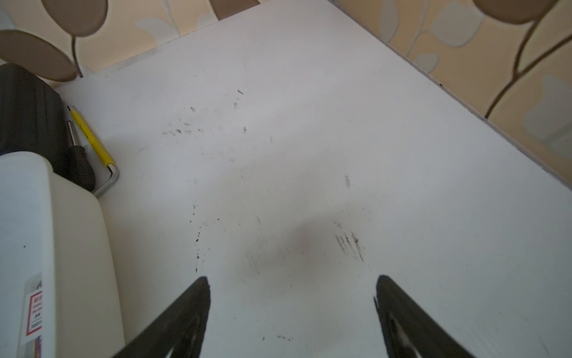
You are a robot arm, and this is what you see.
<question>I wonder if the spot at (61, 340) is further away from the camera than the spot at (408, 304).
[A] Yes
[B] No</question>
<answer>A</answer>
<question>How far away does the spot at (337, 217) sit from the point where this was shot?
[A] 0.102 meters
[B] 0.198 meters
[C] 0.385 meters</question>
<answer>B</answer>
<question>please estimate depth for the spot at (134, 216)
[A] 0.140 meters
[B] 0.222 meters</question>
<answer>B</answer>
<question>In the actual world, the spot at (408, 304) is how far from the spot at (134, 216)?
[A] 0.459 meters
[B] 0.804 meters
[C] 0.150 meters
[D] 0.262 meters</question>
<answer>D</answer>
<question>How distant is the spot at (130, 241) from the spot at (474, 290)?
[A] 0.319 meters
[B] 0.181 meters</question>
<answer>A</answer>
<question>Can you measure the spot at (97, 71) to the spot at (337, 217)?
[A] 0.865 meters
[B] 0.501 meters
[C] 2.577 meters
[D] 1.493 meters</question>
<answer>B</answer>
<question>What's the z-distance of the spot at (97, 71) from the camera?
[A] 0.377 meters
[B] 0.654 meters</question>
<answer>A</answer>
